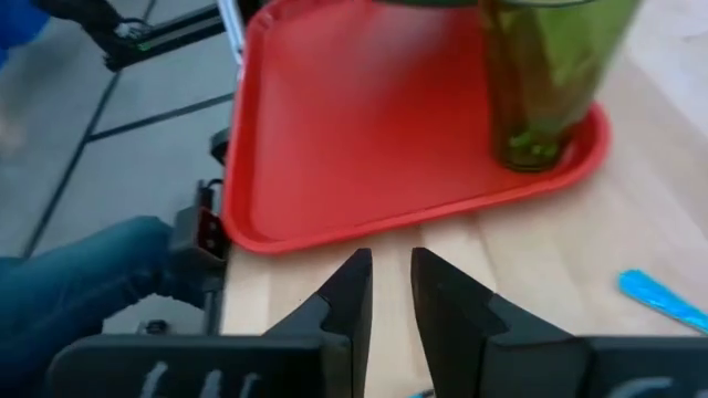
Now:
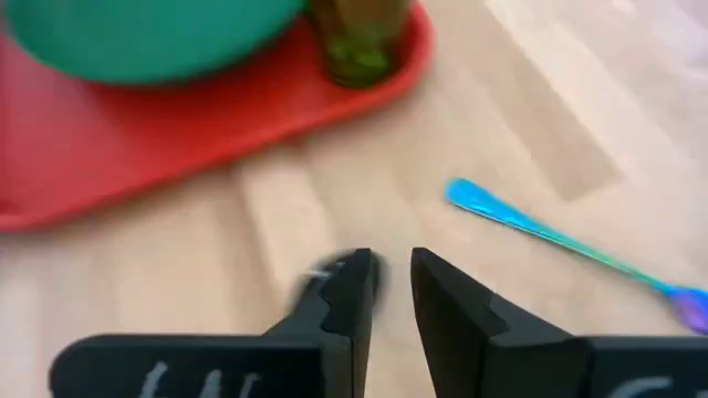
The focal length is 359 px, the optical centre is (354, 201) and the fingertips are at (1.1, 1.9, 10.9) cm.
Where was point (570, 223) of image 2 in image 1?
out of view
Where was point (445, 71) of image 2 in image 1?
[621, 167]
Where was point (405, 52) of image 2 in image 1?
[581, 148]
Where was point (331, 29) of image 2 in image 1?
[511, 123]
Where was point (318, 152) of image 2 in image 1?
[491, 226]
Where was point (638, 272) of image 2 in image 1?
out of view
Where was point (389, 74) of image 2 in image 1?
[563, 165]
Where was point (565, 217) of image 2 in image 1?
out of view
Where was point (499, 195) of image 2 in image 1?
[683, 294]
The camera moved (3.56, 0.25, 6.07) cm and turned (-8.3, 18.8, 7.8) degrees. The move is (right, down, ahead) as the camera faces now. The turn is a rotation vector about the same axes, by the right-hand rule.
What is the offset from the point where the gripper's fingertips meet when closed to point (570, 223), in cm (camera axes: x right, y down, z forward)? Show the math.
Same point in image 1: out of view, so can't triangulate
Depth: about 21.9 cm
Right of the camera = (x - centre x) * depth / focal length = (570 - 354) * 21.9 / 359 = 13.2 cm
Down from the camera = (y - centre y) * depth / focal length = (223 - 201) * 21.9 / 359 = 1.3 cm
From the fingertips = (right, down, depth) - fingertips = (13.2, 1.3, 21.9) - (1.1, 1.9, 10.9) = (12.1, -0.6, 11.0) cm
Is that point where the fingertips would close? no
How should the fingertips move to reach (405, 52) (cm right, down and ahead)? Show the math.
Same point in image 1: (581, 148)
Lens distortion: small
Corrected for the turn = (581, 148) rotated by (8.3, -18.8, -7.8) degrees = (434, 83)
Parallax in y = 83 - 52 = 31 px
Pixels from centre = 83 - 201 = -118 px
Depth = (focal length * move down - pixels from centre * move ahead) / parallax = (359 * 0.25 - (-118) * 6.07) / 31 = (89.75 - (-716.26)) / 31 = 806.01 / 31 = 26.0 cm
Right of the camera = (x - centre x) * depth / focal length = (405 - 354) * 26.0 / 359 = 3.7 cm
Down from the camera = (y - centre y) * depth / focal length = (52 - 201) * 26.0 / 359 = -10.8 cm
From the fingertips = (right, down, depth) - fingertips = (3.7, -10.8, 26.0) - (1.1, 1.9, 10.9) = (2.6, -12.7, 15.1) cm
Is that point where the fingertips would close? no
